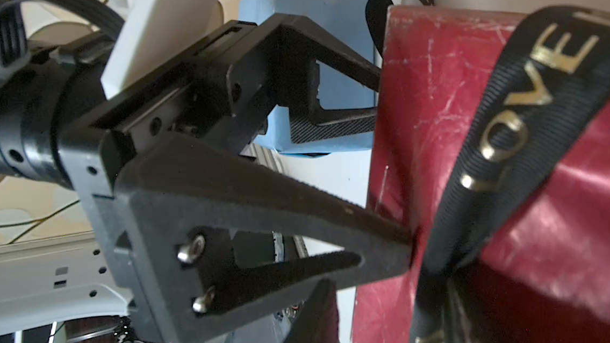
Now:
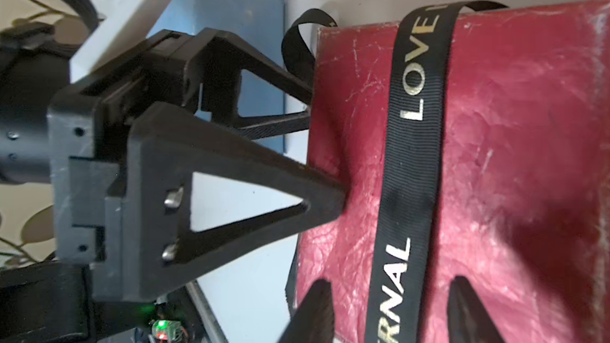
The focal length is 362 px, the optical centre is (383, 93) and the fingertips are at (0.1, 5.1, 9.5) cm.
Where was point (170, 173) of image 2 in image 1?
[172, 227]
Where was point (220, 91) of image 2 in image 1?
[292, 85]
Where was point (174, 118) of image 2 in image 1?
[180, 157]
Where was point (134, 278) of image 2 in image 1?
[169, 327]
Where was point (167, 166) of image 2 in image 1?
[167, 220]
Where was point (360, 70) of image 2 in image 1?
[436, 89]
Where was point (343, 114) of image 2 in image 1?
[409, 145]
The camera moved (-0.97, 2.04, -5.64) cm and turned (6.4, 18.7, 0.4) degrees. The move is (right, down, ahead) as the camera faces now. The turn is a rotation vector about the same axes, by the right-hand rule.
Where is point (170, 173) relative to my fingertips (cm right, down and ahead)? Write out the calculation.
In image 1: (172, 227)
Lens distortion: small
Corrected for the turn = (172, 227) rotated by (-6.4, -18.7, -0.4) degrees = (-54, 332)
Shift in x = -54 - 170 = -224 px
Pixels from centre = -54 - 383 = -437 px
Depth = (focal length * move right - pixels from centre * move ahead) / shift = (362 * (-0.97) - (-437) * (-5.64)) / (-224) = (-351.14 - 2464.68) / (-224) = -2815.82 / (-224) = 12.6 cm
Right of the camera ≈ -7.5 cm
Down from the camera ≈ 2.6 cm
From the fingertips = (right, down, depth) - fingertips = (-7.5, 2.6, 12.6) - (0.1, 5.1, 9.5) = (-7.6, -2.5, 3.1) cm
Would closing now pinch that exact spot? no
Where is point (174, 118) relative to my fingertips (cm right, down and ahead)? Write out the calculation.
In image 1: (180, 157)
Lens distortion: small
Corrected for the turn = (180, 157) rotated by (-6.4, -18.7, -0.4) degrees = (-30, 230)
Shift in x = -30 - 174 = -204 px
Pixels from centre = -30 - 383 = -413 px
Depth = (focal length * move right - pixels from centre * move ahead) / shift = (362 * (-0.97) - (-413) * (-5.64)) / (-204) = (-351.14 - 2329.32) / (-204) = -2680.46 / (-204) = 13.1 cm
Right of the camera = (x - centre x) * depth / focal length = (174 - 383) * 13.1 / 362 = -7.6 cm
Down from the camera = (y - centre y) * depth / focal length = (118 - 93) * 13.1 / 362 = 0.9 cm
From the fingertips = (right, down, depth) - fingertips = (-7.6, 0.9, 13.1) - (0.1, 5.1, 9.5) = (-7.7, -4.2, 3.6) cm
Would closing now pinch that exact spot? no
